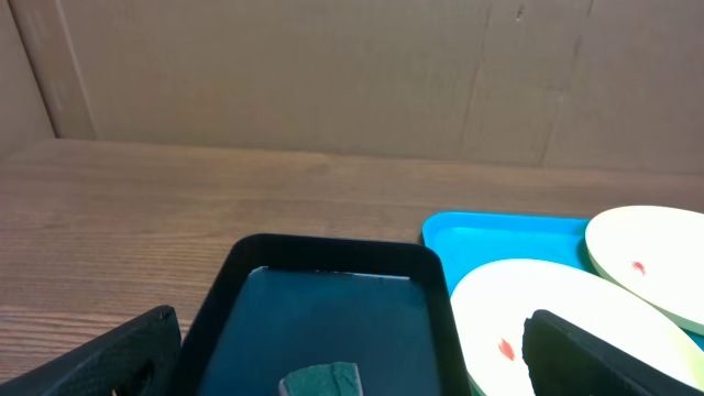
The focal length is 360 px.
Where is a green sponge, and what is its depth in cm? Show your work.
Pixel: (326, 380)
Opposite edges: (283, 378), (359, 378)
Apparent size = 359 - 283 = 76 px
Physical size ≈ 4.8 cm
Depth = focal length × physical size / apparent size = 360 × 4.8 / 76 = 22.7 cm
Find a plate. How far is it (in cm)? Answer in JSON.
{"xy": [517, 286], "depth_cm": 32.8}
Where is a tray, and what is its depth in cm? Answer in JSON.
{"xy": [473, 238], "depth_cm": 41.4}
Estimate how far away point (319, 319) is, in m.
0.298
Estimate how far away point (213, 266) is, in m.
0.355
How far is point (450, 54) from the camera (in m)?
0.542
